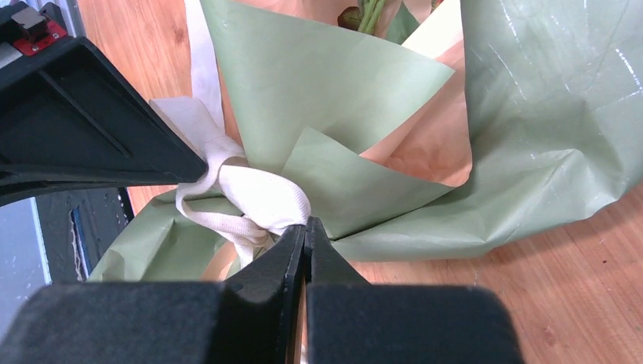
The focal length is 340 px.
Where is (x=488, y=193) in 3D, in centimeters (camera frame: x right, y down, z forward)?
(8.4, 0.6, 16.8)

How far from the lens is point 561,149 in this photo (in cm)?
15.0

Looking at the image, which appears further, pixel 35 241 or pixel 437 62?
pixel 35 241

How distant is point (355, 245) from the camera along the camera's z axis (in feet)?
0.579

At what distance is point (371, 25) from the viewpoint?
0.226 metres

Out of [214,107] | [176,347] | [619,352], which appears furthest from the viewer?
[214,107]

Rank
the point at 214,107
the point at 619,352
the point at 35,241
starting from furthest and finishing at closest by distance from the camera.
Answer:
1. the point at 35,241
2. the point at 214,107
3. the point at 619,352

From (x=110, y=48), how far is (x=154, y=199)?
247mm

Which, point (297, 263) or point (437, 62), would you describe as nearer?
point (297, 263)

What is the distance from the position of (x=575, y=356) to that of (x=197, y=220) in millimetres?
210

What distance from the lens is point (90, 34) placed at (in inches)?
15.09

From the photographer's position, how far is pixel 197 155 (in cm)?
17.6

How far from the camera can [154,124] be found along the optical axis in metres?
0.167

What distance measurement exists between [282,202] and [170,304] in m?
0.123

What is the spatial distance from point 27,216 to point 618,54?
1.690ft

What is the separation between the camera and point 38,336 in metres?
0.030

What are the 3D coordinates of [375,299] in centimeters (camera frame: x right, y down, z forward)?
(0.5, 1.1, 3.2)

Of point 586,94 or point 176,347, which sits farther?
point 586,94

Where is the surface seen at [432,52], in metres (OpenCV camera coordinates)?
(0.047, -0.055, 0.142)

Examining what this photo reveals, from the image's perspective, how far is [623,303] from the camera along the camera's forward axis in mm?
170

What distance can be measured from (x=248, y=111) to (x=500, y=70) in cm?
11.8

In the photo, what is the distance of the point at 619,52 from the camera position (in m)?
0.124

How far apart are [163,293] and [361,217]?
0.147m
